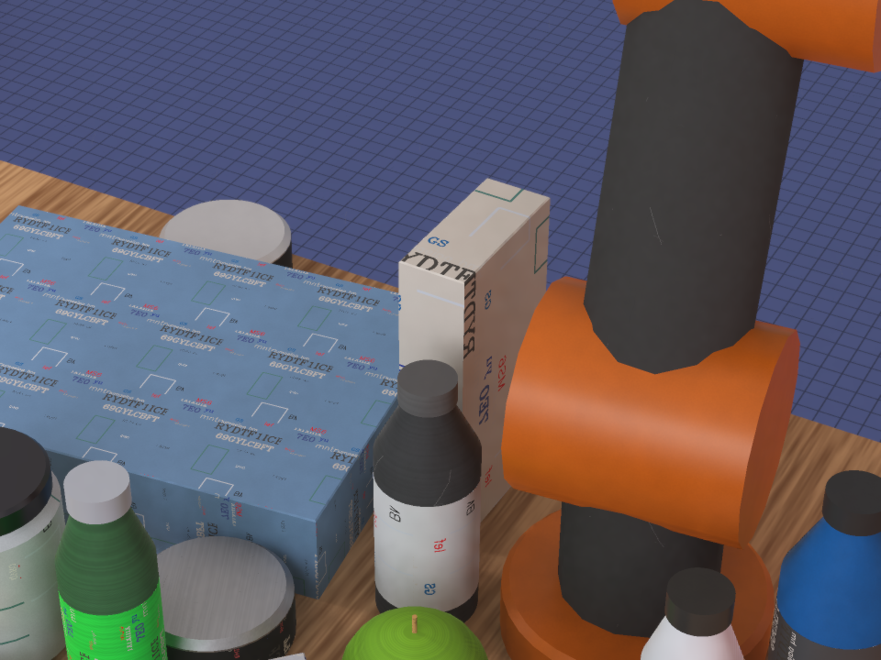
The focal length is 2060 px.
Tell me the distance from the camera to the bottle at (107,570). Give it in millimeters. Leave out the unit.
950
In this picture, how far from the camera is the can at (226,600), in millimeters? Leave out the unit.
1050
From where this photo was taken, how far away is the box at (200,383), in millimeters? Leave out the unit.
1160
